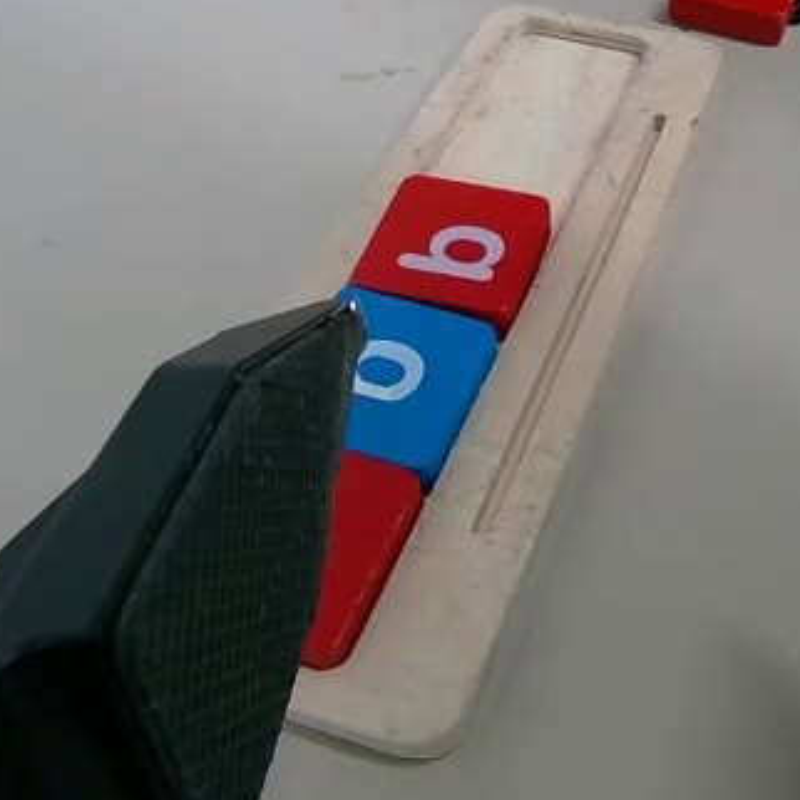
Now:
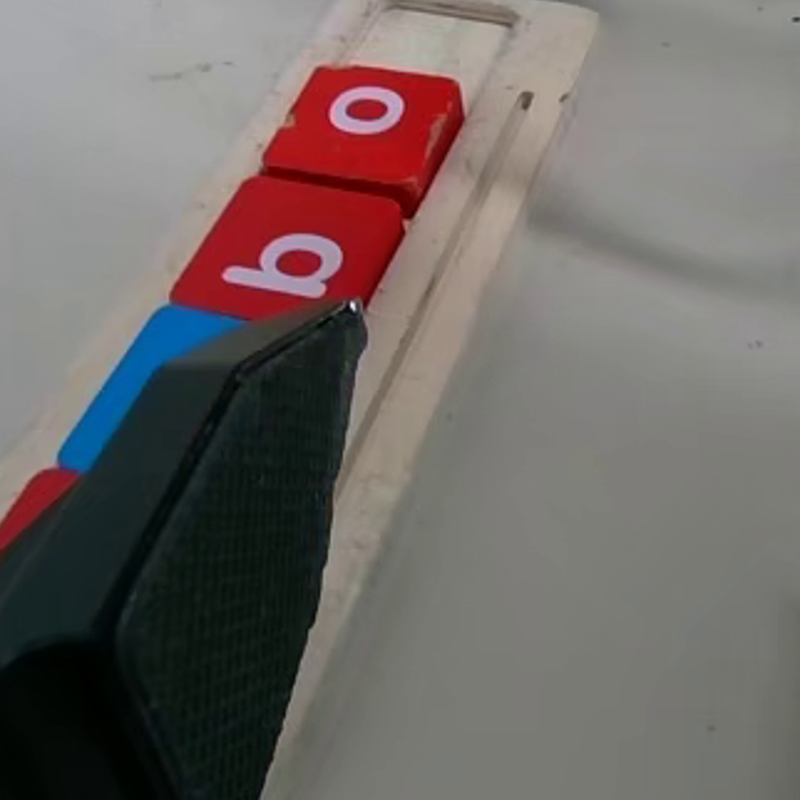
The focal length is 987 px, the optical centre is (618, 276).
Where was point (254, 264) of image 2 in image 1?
[425, 251]
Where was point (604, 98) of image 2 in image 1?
[749, 138]
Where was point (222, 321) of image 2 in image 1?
[392, 300]
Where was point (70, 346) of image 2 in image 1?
[249, 307]
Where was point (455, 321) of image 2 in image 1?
[598, 327]
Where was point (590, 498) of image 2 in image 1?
[711, 504]
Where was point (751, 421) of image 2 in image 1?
out of view
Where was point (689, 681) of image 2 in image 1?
[793, 684]
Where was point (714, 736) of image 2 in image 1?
out of view
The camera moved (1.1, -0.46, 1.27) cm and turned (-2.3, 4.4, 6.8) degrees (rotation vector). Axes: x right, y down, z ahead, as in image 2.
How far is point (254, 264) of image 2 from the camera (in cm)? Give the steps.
Match in image 1: (425, 251)
Lens distortion: small
Corrected for the turn = (425, 251) rotated by (2.3, -4.4, -6.8) degrees = (341, 239)
Shift in x = 341 - 254 = 87 px
Pixels from centre = 341 - 618 = -277 px
Depth = (focal length * move right - pixels from centre * move ahead) / shift = (987 * 1.1 - (-277) * 1.27) / 87 = (1085.7 - (-351.79)) / 87 = 1437.49 / 87 = 16.5 cm
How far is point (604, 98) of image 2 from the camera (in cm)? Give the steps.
Match in image 1: (749, 138)
Lens distortion: small
Corrected for the turn = (749, 138) rotated by (2.3, -4.4, -6.8) degrees = (654, 88)
Shift in x = 654 - 604 = 50 px
Pixels from centre = 654 - 618 = 36 px
Depth = (focal length * move right - pixels from centre * move ahead) / shift = (987 * 1.1 - 36 * 1.27) / 50 = (1085.7 - 45.72) / 50 = 1039.98 / 50 = 20.8 cm
